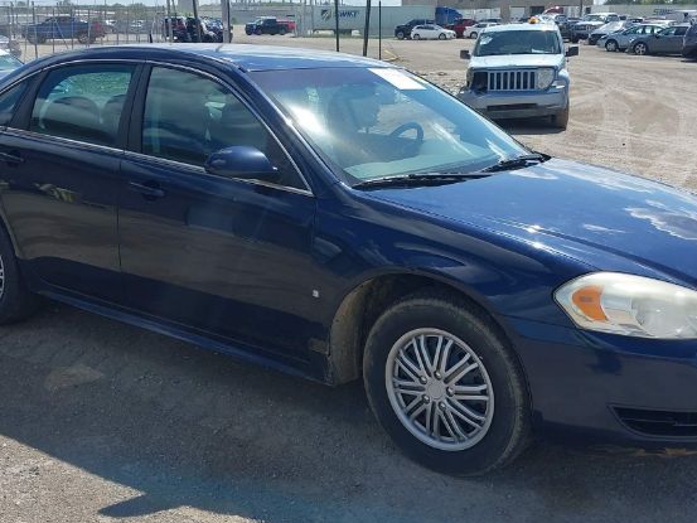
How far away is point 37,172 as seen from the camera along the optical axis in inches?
197

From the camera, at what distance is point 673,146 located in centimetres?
1293

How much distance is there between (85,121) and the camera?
4897 millimetres

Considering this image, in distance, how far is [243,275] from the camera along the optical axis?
4.11m

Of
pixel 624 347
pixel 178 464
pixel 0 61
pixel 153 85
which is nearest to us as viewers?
pixel 624 347

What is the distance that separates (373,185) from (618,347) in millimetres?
1300

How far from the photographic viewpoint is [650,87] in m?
22.7

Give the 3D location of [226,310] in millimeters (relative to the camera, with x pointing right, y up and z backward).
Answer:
(-578, -231, -4230)

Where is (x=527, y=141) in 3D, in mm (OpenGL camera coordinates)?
(2768, 1852, -13603)

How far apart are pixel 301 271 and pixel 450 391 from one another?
835mm

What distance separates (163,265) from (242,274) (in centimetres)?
54

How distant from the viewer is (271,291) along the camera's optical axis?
4.03m

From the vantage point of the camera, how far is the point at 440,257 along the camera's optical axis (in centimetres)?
351

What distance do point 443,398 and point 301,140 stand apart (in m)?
1.32

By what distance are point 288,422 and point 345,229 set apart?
105 cm

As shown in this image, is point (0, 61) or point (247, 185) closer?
point (247, 185)

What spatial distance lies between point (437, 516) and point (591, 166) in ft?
7.39

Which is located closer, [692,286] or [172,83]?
[692,286]

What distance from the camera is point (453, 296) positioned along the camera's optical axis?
3.57 metres

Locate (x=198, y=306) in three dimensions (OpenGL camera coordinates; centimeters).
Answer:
(-73, -22, -435)

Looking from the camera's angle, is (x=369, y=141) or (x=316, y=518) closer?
(x=316, y=518)

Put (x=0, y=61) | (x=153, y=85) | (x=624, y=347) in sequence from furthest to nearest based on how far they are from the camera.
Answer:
1. (x=0, y=61)
2. (x=153, y=85)
3. (x=624, y=347)

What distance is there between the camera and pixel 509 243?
3.43 metres
